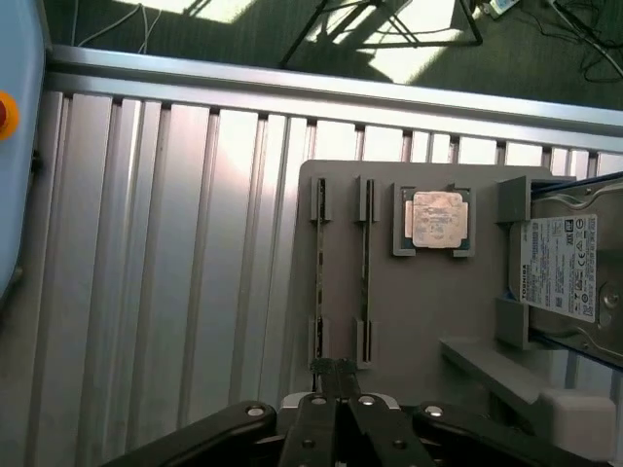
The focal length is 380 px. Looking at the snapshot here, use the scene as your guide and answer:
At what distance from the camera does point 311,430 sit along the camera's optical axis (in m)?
0.09

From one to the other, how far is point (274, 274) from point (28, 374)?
8.41 inches

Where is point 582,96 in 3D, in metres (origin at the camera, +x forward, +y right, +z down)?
(1.195, 0.858, -0.447)

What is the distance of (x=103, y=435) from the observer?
0.31 metres

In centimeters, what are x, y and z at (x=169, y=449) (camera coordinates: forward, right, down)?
(8.1, -3.0, 4.5)

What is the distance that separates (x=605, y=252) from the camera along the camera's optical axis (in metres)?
0.21

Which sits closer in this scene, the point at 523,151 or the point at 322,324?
the point at 322,324

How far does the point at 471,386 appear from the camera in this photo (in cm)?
31.1

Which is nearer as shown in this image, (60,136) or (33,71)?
(33,71)

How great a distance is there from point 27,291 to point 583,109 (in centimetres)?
48.9

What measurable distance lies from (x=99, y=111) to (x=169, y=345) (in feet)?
0.66

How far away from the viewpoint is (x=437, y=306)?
31.0cm

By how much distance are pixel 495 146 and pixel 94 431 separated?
405 mm

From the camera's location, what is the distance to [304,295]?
0.31 m

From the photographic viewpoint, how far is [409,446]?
0.08 meters

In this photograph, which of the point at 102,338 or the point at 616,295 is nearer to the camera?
the point at 616,295

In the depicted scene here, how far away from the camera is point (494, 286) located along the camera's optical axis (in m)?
0.31
